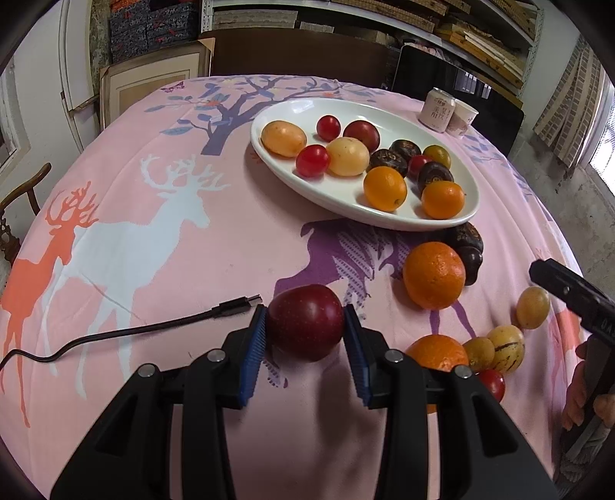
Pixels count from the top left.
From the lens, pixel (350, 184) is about 0.21 meters away.
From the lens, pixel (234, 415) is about 0.10 meters away.
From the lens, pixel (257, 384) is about 0.11 meters away.
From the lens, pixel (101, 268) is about 0.13 meters away.
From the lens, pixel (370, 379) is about 0.07 meters away.
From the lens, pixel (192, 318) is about 0.12 meters away.
